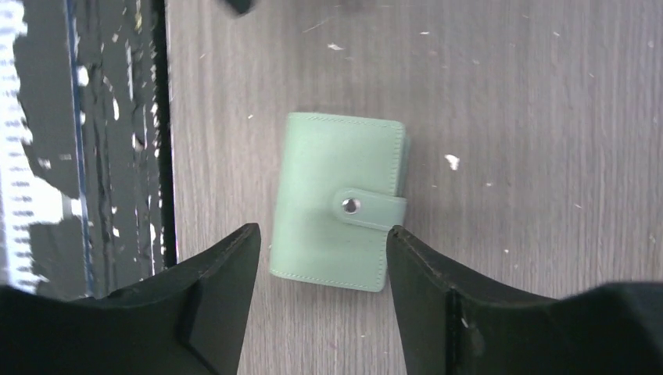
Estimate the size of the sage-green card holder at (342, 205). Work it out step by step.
Physical size ≈ 10.4 cm
Edge pixels: (330, 285), (352, 117)
Size in the image = √((352 - 330)² + (285 - 117)²) = 169 px
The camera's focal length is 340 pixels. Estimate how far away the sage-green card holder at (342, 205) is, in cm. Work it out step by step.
Depth = focal length · physical size / size in the image = 340 · 10.4 / 169 = 20.9 cm
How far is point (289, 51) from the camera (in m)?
0.222
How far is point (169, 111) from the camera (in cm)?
23.5
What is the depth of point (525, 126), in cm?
20.9
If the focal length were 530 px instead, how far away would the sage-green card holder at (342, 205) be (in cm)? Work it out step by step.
Depth = focal length · physical size / size in the image = 530 · 10.4 / 169 = 32.6 cm
